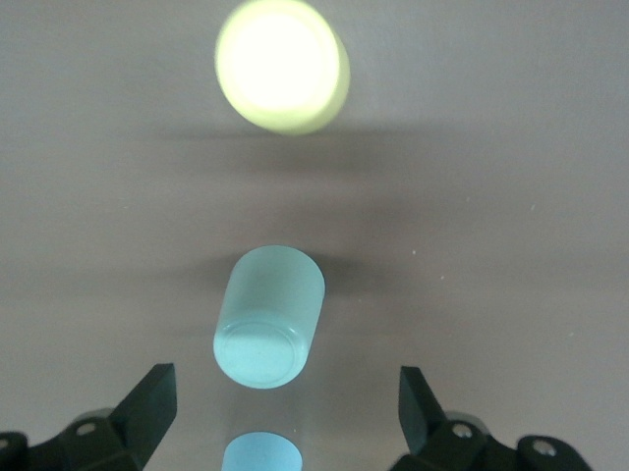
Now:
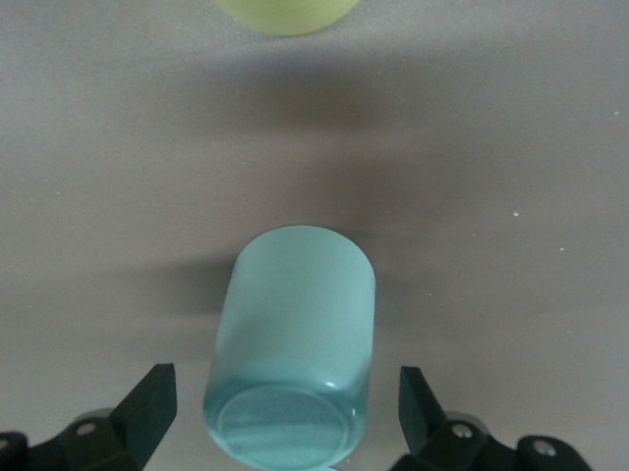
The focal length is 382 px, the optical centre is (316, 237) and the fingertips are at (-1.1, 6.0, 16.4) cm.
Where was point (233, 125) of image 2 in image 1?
[242, 176]
